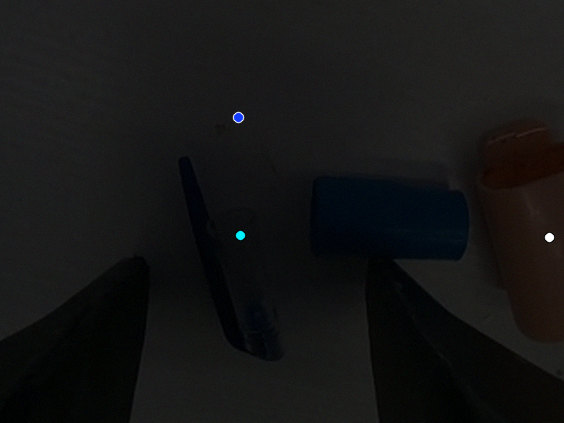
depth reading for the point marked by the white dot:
13.3 cm
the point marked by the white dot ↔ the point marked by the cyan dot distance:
6.3 cm
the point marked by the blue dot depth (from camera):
13.9 cm
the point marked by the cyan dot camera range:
14.8 cm
